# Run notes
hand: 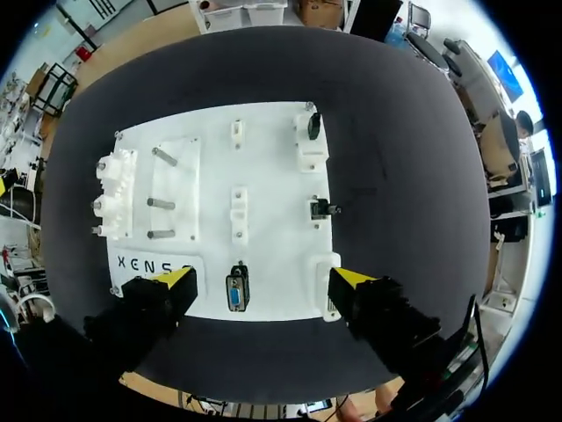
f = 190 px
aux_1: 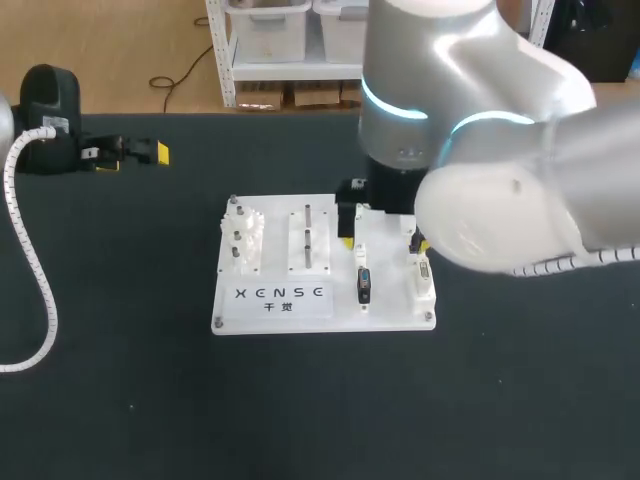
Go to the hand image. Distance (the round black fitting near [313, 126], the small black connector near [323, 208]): 7 centimetres
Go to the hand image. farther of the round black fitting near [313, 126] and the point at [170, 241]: the point at [170, 241]
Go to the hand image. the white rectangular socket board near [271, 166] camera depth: 19 centimetres
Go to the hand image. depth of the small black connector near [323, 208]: 16 centimetres
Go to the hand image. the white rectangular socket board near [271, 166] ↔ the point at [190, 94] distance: 16 centimetres
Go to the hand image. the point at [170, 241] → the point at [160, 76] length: 28 centimetres
